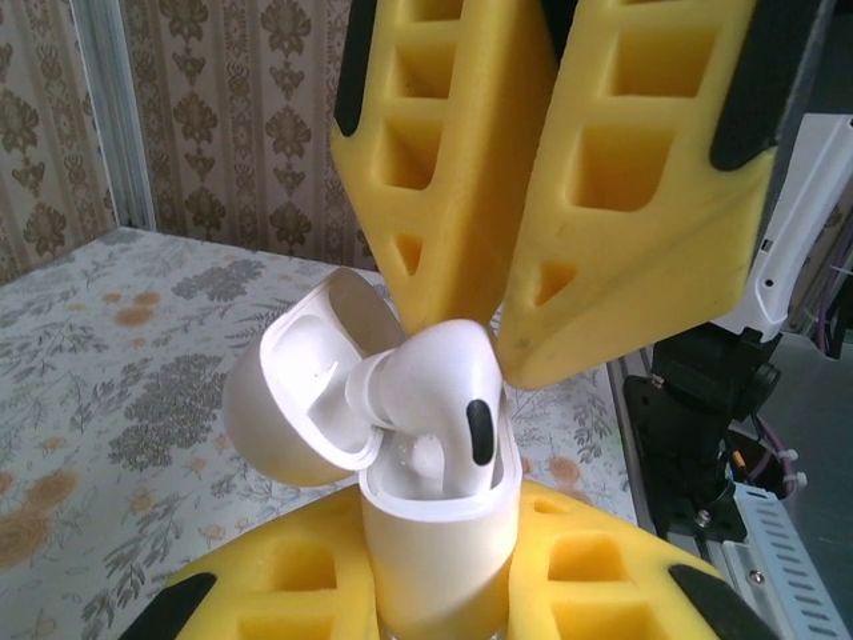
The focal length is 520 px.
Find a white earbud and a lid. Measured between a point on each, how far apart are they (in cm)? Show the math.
White earbud: pixel (436, 386), depth ≈ 6.1 cm
Lid: pixel (291, 426), depth ≈ 5.7 cm
Offset in the image plane ≈ 1.6 cm
Depth offset = 6.1 - 5.7 = 0.4 cm
Straight-line distance = √(offset in the image plane² + depth offset²) = √(1.6² + 0.4²) = 1.6 cm
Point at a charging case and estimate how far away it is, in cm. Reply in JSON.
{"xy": [440, 550], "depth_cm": 6.0}
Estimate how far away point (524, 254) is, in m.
0.066
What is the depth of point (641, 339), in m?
0.072
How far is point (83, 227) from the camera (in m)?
0.748
